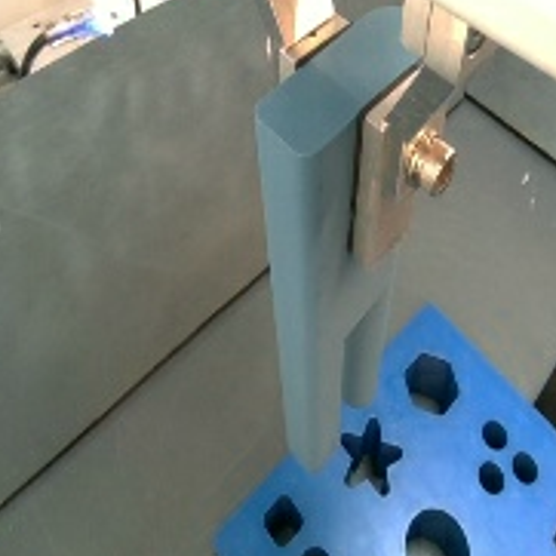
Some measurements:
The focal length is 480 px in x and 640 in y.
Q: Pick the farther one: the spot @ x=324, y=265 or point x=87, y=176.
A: point x=87, y=176
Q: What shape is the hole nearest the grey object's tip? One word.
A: Star
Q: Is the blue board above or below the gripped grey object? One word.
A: Below
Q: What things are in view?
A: Grey pronged object, metal gripper jaws, blue board with holes, grey surface
